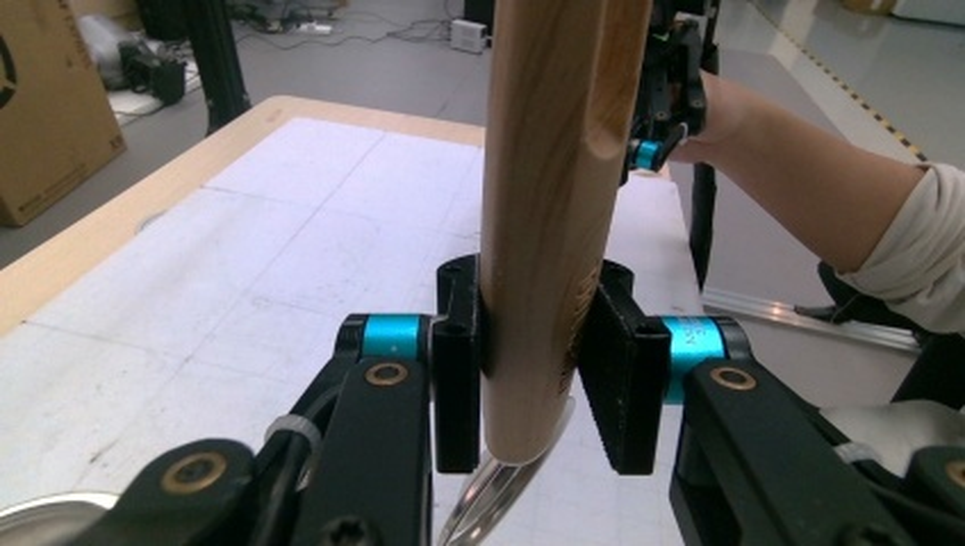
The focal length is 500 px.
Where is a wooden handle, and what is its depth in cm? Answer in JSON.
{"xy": [567, 51], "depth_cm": 6.2}
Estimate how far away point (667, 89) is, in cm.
29.6
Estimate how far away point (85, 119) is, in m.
1.59
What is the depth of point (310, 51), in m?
2.73
